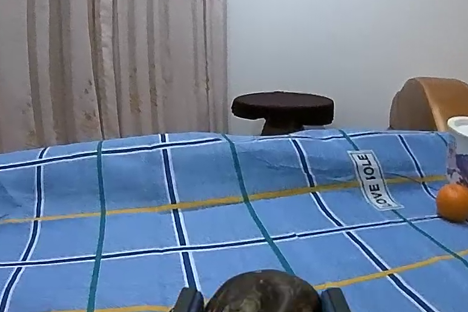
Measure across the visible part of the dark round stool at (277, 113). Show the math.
True size ≈ 58.7 cm
Edges: (235, 116), (334, 109)
Apparent size = √((334 - 235)² + (116 - 109)²) = 99 px
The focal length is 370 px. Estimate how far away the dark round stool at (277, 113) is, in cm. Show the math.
Distance = focal length × true size / apparent size = 370 × 58.7 / 99 = 219.4 cm
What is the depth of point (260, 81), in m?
2.612
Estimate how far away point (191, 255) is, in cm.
31.6
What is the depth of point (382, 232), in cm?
35.3
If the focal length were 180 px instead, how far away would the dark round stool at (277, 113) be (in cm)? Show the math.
Distance = focal length × true size / apparent size = 180 × 58.7 / 99 = 106.7 cm
